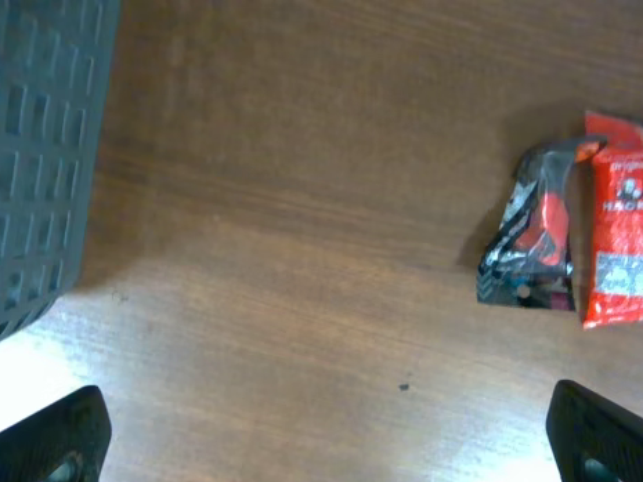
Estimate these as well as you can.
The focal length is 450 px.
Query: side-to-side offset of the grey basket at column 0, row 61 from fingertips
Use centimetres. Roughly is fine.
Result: For the fingers to line up with the grey basket, the hand should shift 17 centimetres left.
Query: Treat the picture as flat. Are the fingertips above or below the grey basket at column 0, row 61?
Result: The fingertips appear below the grey basket at column 0, row 61 in the picture.
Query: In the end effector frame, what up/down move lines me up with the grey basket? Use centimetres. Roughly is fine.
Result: In the gripper's frame, the grey basket's up/down displacement from the approach line is 6 centimetres up.
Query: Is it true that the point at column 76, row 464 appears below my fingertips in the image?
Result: Yes.
